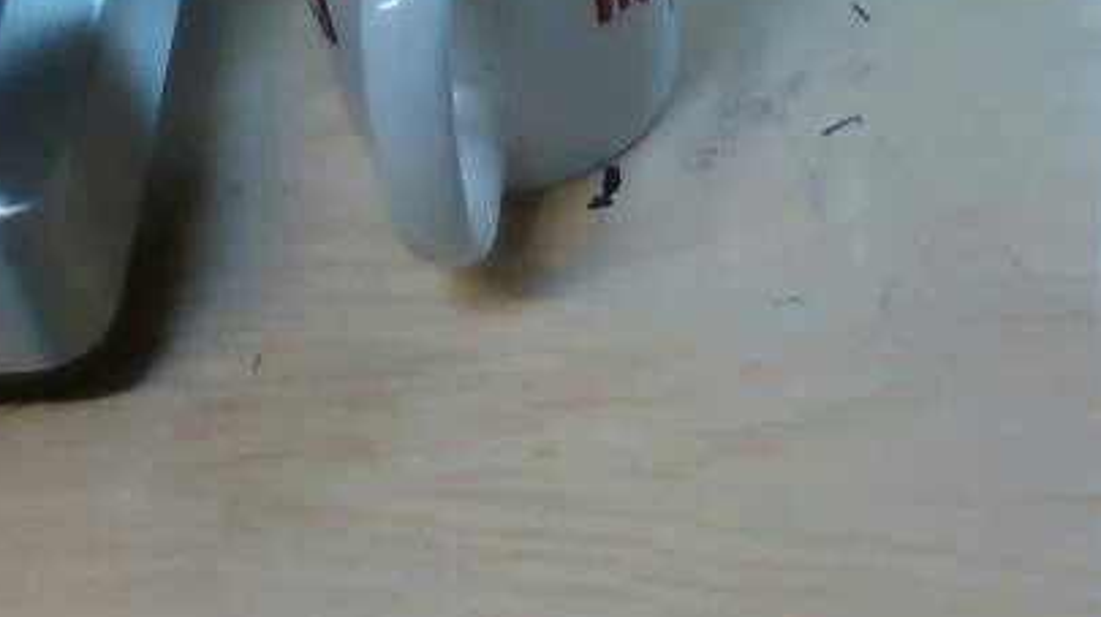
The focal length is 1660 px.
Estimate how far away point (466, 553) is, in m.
0.33
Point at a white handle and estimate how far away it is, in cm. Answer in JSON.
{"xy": [430, 126], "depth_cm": 30.5}
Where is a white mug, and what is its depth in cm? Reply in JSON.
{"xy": [496, 17], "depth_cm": 32.9}
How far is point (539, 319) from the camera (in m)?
0.36
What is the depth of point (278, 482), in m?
0.34
